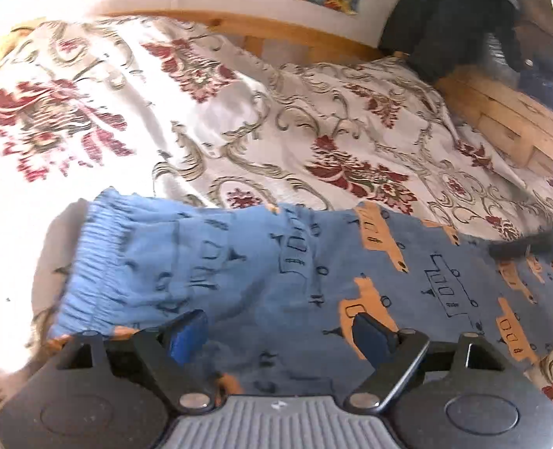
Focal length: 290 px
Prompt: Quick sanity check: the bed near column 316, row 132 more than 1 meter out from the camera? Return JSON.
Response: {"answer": false}

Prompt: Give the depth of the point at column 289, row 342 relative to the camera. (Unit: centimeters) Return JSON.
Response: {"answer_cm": 16.4}

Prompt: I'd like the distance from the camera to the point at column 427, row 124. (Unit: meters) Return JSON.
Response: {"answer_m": 0.537}

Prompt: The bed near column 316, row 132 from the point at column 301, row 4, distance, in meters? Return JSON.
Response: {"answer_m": 0.520}

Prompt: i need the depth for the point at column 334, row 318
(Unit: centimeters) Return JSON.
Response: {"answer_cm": 18.7}

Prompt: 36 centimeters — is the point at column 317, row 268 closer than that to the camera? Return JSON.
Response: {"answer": true}

